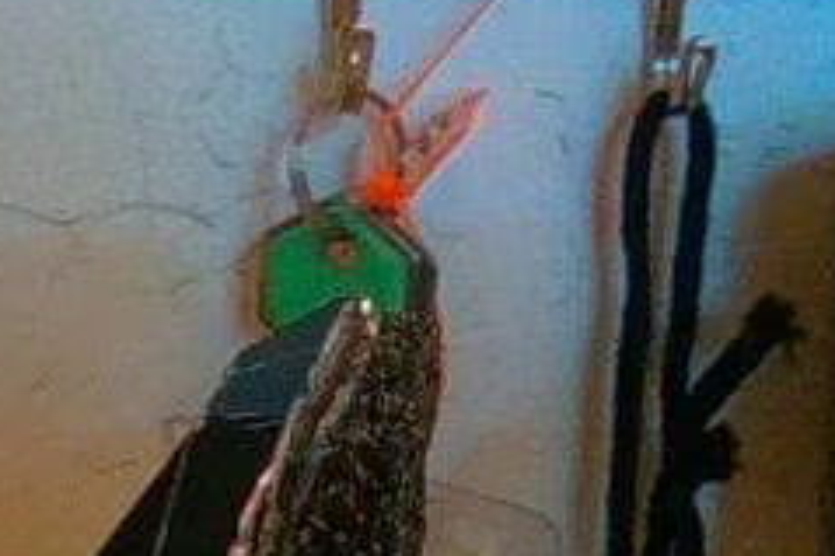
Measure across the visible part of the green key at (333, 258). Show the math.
Real size ~ 1.7 cm
Opposite edges: (263, 269), (422, 246)
Size in the image = sqrt((422 - 263)**2 + (269 - 246)**2) = 161 px
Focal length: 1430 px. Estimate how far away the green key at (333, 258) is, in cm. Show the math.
Distance = focal length * real size / size in the image = 1430 * 1.7 / 161 = 15.1 cm
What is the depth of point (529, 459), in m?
0.156
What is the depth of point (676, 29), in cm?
14.5
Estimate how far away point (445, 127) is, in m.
0.147
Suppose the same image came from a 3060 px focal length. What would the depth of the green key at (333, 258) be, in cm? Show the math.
Distance = focal length * real size / size in the image = 3060 * 1.7 / 161 = 32.3 cm
